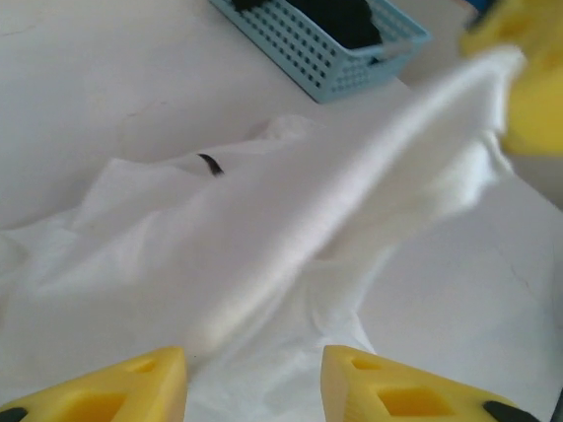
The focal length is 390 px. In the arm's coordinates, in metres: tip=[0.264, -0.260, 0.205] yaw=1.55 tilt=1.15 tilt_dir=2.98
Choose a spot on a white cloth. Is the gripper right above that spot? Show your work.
White cloth: at (292, 260)
Spot straight below the gripper: below the image
Gap right in the image ≈ 0.005 m
Gap up in the image ≈ 0.021 m
Image right, in the arm's axes = (cos(yaw), sin(yaw)) = (cos(1.55), sin(1.55)) = (0.021, 1.000)
Image up, in the arm's axes = (-sin(yaw), cos(yaw)) = (-1.000, 0.021)
Move = gap right × image right + gap up × image up = 0.005 × (0.021, 1.000) + 0.021 × (-1.000, 0.021) = (-0.021, 0.005) m
Target = tip + move = (0.264, -0.260) + (-0.021, 0.005) = (0.243, -0.255) m
Distance to move = √((-0.021)² + 0.005²) = 0.022 m
Lined up (within 0.02 m)? 0.022 ≥ 0.02, so no
